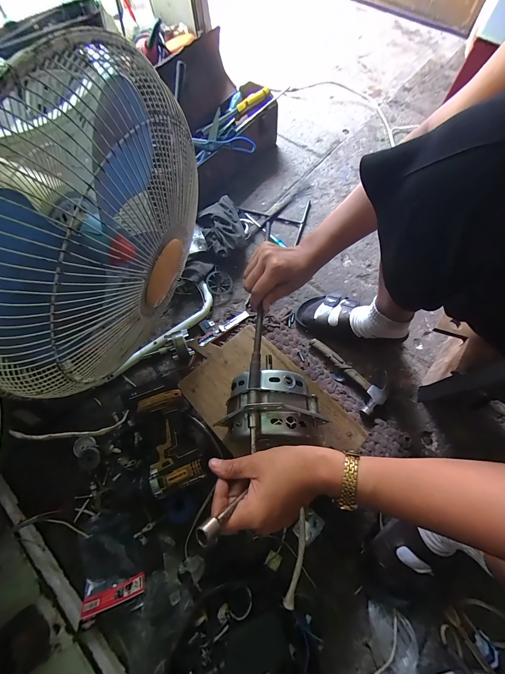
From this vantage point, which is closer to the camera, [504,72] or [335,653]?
[504,72]

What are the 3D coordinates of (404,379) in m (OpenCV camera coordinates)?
(0.349, 0.098, 0.621)

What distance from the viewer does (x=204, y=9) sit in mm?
708

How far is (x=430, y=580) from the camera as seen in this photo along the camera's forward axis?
456mm

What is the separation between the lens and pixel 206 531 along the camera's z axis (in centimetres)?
23.1

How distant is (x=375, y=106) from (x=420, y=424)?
41.90 inches

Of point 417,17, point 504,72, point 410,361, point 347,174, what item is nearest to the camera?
point 504,72

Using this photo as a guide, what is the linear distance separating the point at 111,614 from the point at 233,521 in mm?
414

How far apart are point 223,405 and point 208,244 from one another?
0.447 m

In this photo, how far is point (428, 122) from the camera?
348 mm

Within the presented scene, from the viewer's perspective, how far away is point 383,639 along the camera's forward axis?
46.0cm

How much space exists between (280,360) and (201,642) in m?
0.435

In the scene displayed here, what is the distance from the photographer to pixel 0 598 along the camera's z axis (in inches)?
17.43

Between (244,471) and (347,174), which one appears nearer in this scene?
(244,471)

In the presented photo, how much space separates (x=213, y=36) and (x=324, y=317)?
0.843 meters

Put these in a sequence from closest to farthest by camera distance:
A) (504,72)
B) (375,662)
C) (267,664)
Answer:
(504,72) → (267,664) → (375,662)

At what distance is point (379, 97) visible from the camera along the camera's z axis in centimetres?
96.6

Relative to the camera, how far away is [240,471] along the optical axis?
0.939 ft

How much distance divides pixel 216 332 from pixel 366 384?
0.364 meters

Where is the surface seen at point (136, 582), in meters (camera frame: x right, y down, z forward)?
(-0.206, 0.438, 0.484)

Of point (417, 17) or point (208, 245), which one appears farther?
point (417, 17)

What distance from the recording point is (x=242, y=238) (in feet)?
2.358

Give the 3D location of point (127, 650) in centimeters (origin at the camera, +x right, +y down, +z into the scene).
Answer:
(-20.1, 50.5, 43.8)
